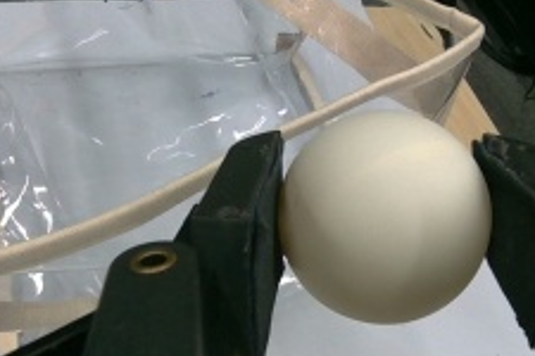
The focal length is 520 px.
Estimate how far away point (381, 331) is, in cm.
34.7
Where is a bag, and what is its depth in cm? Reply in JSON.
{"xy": [58, 77], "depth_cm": 37.4}
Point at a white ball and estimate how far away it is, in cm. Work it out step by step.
Location: (384, 198)
Edge pixels: (281, 217), (488, 217)
Apparent span = 488 - 281 = 207 px
True span ~ 3.5 cm
Depth = focal length * true span / apparent span = 520 * 3.5 / 207 = 8.8 cm
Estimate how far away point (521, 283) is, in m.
0.081
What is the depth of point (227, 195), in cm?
7.8
